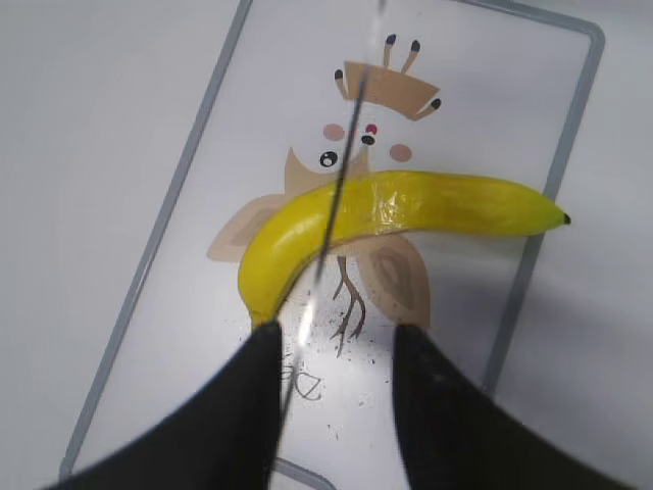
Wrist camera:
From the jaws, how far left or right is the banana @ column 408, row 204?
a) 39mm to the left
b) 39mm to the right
b

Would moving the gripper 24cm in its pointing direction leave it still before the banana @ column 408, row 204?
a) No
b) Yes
a

